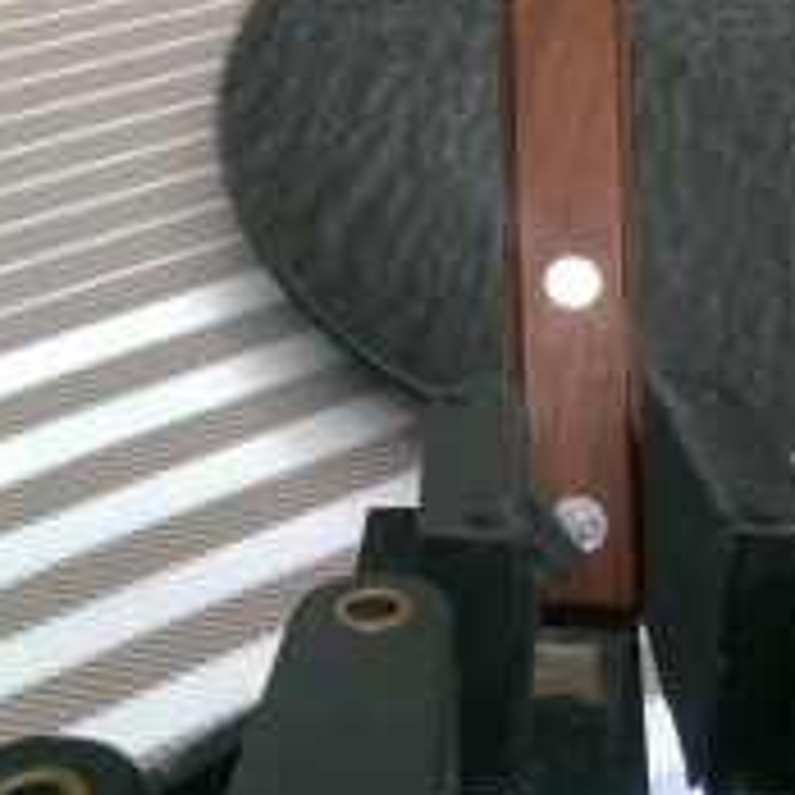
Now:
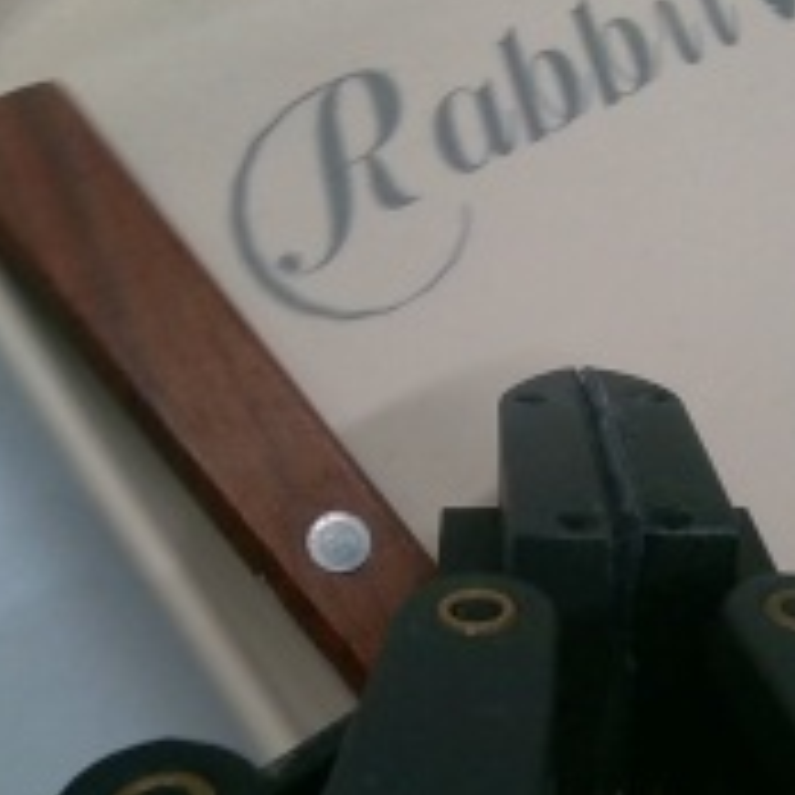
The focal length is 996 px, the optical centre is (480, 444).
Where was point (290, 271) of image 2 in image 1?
out of view
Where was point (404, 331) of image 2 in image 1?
out of view
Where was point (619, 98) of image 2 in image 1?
out of view
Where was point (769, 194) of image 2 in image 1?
out of view
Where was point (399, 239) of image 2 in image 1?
out of view
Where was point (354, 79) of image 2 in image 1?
out of view
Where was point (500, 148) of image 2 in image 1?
out of view
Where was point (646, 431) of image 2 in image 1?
on the gripper
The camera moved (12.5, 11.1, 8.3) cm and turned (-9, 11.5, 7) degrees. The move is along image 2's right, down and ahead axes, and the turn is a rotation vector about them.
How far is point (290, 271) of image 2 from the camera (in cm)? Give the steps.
Same point in image 1: out of view, so can't triangulate
Estimated depth ≈ 11.8 cm
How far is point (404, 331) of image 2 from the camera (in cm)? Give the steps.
Same point in image 1: out of view, so can't triangulate
Estimated depth ≈ 11.9 cm
